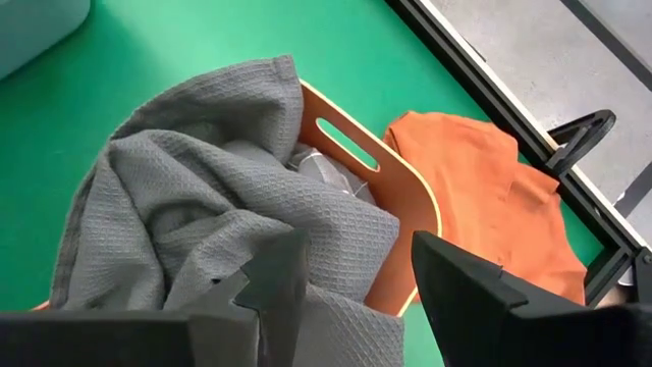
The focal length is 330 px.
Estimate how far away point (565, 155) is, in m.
0.35
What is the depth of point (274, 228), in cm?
18.4
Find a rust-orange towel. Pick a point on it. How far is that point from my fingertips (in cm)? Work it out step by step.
Where the fingertips would meet: at (363, 242), depth ≈ 10.9 cm
Rust-orange towel: at (489, 194), depth ≈ 34.8 cm
Forward = object depth - fingertip depth = 34.8 - 10.9 = 23.9 cm
Right of the fingertips ≈ 15.6 cm
Down from the fingertips ≈ -1.0 cm
Distance = √(forward² + right² + down²) = √(23.9² + 15.6² + (-1.0)²) = 28.6 cm
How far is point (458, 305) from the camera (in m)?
0.07
